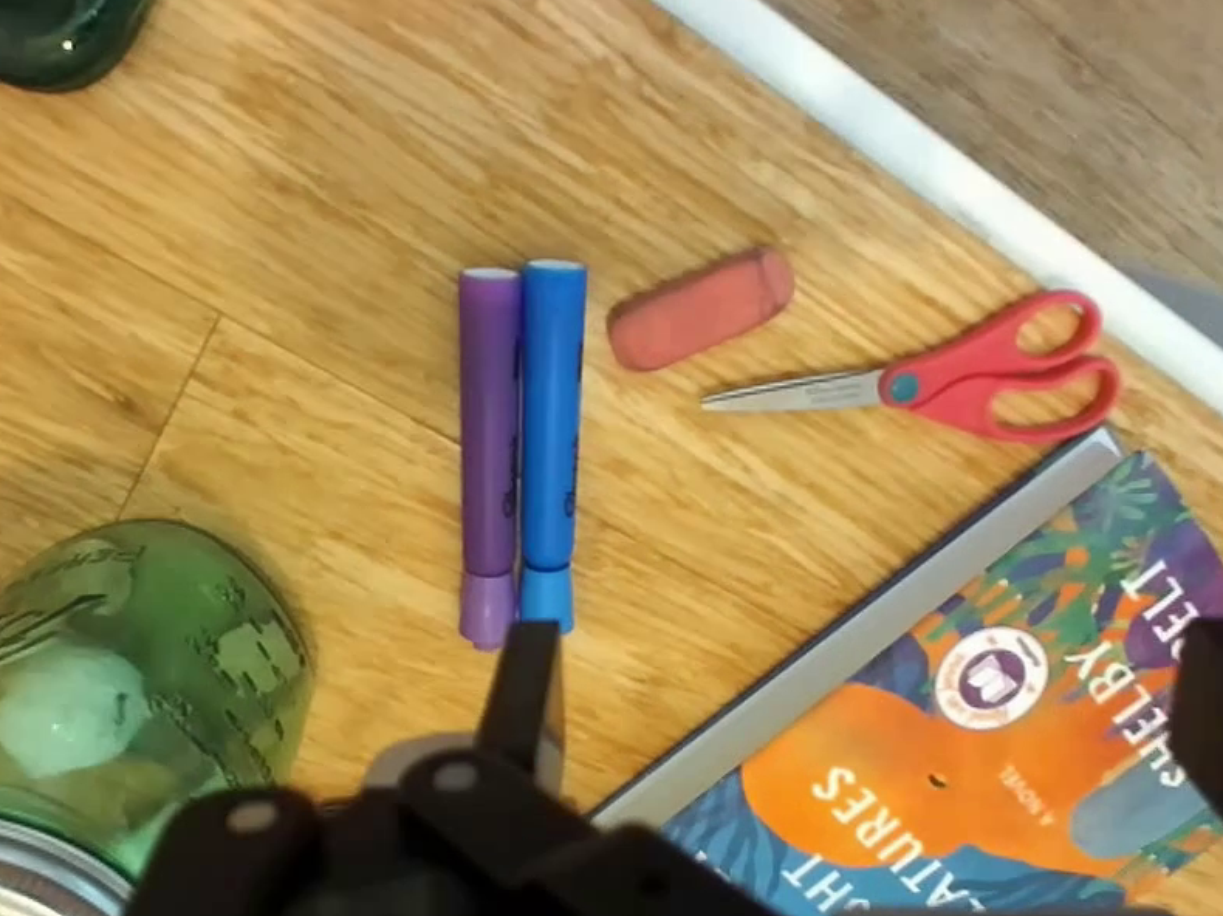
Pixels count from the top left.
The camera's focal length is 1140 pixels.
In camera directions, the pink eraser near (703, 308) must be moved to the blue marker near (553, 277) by 4.2 cm to the left, 0.5 cm up and 1.7 cm back.
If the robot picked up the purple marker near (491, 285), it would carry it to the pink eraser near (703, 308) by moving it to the right in the frame.
